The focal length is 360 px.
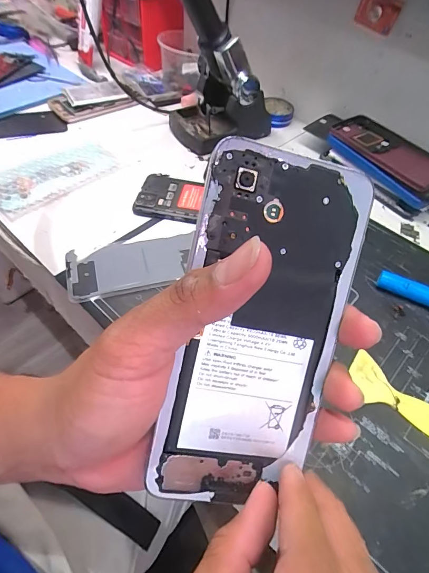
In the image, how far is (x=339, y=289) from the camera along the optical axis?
16.9 centimetres

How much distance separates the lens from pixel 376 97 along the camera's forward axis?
553mm

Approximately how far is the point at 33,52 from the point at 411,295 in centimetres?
78.7

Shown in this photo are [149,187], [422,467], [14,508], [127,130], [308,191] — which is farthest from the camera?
[127,130]

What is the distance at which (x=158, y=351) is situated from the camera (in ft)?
0.441

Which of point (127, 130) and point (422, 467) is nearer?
point (422, 467)

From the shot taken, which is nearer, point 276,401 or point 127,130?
point 276,401

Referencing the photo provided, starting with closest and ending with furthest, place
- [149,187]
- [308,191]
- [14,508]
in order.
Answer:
[308,191] < [14,508] < [149,187]

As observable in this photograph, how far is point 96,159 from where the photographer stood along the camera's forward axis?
1.596 ft

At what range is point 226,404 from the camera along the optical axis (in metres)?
0.166

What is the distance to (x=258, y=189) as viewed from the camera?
0.155 metres

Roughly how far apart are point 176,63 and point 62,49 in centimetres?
25.6

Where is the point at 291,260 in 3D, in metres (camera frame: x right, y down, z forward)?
(0.034, -0.011, 0.161)

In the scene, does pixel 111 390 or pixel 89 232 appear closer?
pixel 111 390

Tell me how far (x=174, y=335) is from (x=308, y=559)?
89 millimetres

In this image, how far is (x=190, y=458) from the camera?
0.166m

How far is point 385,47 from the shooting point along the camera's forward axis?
490 millimetres

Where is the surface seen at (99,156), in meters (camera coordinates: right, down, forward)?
(-0.157, -0.178, 0.494)

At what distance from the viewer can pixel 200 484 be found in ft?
0.553

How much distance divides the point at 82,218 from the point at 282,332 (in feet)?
1.279

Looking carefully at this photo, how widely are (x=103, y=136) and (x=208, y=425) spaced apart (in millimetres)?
495

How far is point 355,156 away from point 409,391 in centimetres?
33.2

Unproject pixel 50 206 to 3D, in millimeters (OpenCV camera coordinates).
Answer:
(-197, -96, 433)
